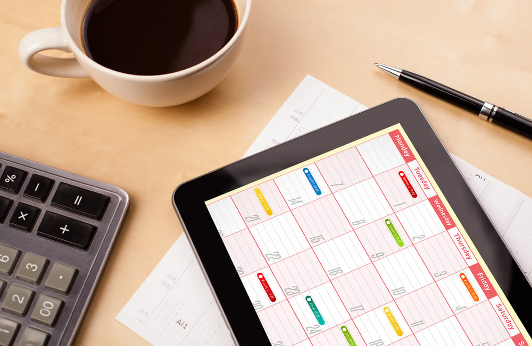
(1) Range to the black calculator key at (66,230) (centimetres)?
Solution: About 35.4 cm.
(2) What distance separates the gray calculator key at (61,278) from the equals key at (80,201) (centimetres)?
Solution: About 4.1 cm.
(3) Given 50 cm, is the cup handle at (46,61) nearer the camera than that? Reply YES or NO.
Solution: YES.
